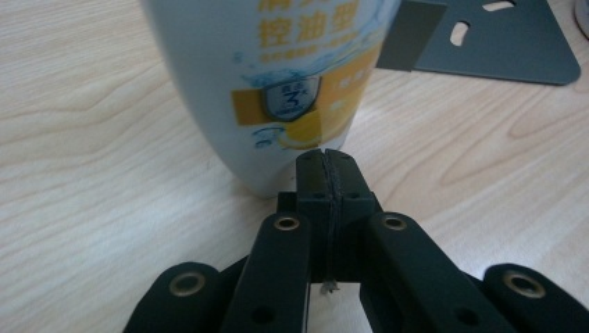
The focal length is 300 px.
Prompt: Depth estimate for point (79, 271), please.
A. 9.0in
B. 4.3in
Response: B. 4.3in

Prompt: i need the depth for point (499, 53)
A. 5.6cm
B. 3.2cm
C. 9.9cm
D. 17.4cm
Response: D. 17.4cm

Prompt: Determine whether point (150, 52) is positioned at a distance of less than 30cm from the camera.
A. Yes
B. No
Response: A. Yes

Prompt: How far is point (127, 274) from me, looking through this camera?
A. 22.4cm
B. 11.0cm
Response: B. 11.0cm

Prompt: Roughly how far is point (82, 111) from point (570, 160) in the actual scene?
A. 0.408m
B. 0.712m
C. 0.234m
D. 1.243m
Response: C. 0.234m

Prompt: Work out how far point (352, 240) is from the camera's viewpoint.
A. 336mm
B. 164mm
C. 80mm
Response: C. 80mm

